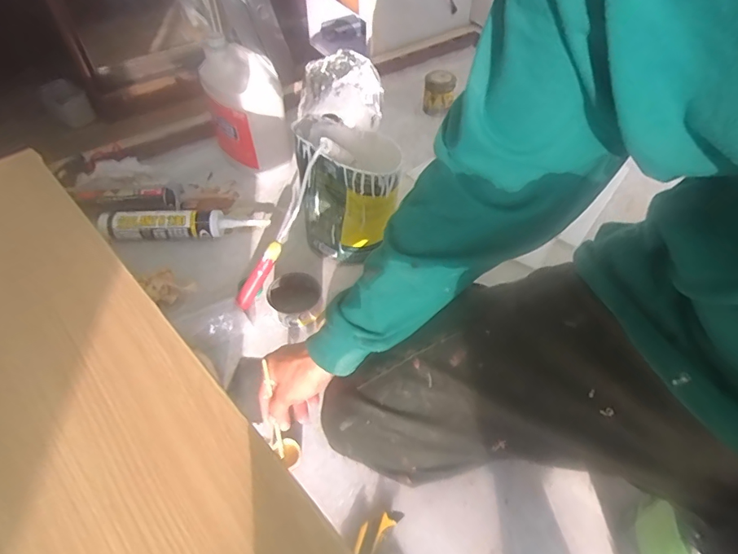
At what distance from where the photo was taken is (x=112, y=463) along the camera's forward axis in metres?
0.27

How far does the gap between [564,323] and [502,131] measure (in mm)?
190

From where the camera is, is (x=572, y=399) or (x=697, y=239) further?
(x=572, y=399)

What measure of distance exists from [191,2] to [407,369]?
244.5 centimetres

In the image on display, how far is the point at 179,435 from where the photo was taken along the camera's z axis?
283 mm

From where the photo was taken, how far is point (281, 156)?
3.321 ft

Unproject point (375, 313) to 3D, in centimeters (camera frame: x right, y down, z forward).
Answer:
(0.7, 3.6, 47.6)

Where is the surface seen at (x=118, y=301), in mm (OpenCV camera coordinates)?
(-182, 18, 344)

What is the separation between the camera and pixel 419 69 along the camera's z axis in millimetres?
1364

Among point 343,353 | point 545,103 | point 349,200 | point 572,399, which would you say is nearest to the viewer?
point 545,103

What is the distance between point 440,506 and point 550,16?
55.7cm

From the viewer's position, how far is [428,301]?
1.617 feet

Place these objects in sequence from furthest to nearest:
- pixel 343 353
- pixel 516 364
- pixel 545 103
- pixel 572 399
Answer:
pixel 343 353 → pixel 516 364 → pixel 572 399 → pixel 545 103

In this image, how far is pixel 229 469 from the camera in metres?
0.27

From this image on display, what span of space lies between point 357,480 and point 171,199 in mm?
625

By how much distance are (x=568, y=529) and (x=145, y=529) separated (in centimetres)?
53.2

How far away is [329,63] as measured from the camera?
29.07 inches

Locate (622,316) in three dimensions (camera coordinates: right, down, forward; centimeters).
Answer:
(19.4, 3.0, 36.2)

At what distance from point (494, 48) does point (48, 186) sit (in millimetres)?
406

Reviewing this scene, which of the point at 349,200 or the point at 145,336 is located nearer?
the point at 145,336

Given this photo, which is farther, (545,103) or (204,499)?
(545,103)

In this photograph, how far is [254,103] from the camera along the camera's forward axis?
0.90 metres

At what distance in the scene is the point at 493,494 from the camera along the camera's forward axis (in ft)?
2.03
